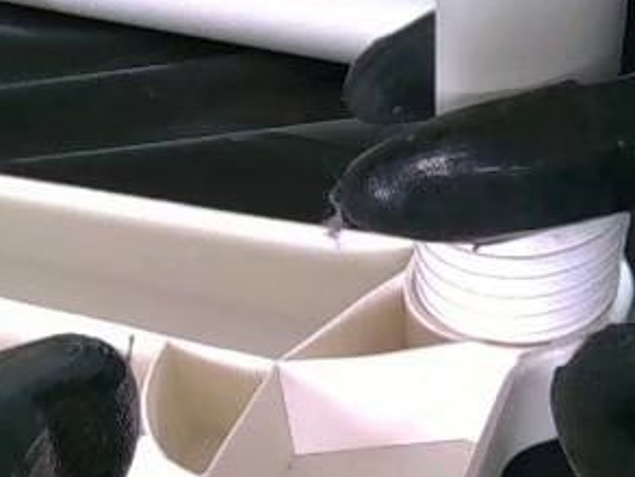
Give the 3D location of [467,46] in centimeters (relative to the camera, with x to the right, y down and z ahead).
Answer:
(3.1, -4.0, 19.3)

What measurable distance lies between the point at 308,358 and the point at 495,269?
56 mm

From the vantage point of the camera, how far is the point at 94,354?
8.9cm

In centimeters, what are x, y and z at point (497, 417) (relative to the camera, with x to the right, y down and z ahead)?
(4.7, 4.7, 23.1)

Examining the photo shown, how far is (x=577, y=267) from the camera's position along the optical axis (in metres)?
0.217

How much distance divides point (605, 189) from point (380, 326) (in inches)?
3.95

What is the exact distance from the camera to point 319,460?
0.247m

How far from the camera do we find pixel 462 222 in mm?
180

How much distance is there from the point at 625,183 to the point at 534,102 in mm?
23

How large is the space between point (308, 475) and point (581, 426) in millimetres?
160

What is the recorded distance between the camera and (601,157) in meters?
0.169

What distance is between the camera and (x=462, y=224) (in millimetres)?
181

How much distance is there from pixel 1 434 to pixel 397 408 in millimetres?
180

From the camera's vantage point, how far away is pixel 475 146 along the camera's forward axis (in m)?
0.175

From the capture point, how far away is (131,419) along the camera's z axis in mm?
96

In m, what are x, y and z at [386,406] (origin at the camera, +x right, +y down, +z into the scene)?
(0.019, 0.047, 0.241)

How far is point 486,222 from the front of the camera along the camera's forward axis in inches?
7.04
